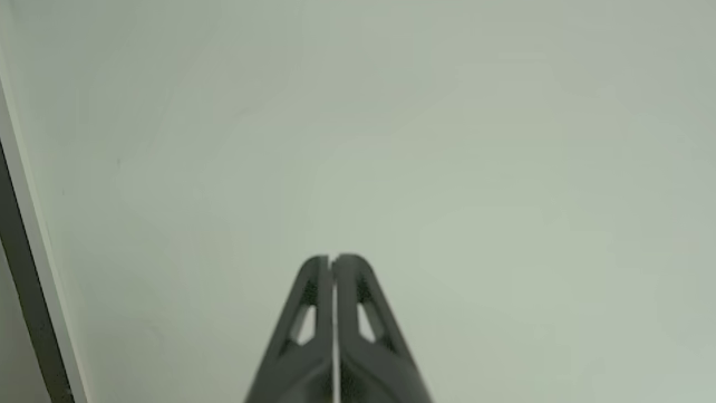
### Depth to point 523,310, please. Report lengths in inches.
32.7in

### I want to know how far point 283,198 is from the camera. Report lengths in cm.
74.5cm

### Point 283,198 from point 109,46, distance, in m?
0.289m

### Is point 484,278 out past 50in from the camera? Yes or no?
No

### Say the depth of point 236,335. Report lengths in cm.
84.4cm

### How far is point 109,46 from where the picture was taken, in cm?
65.2cm

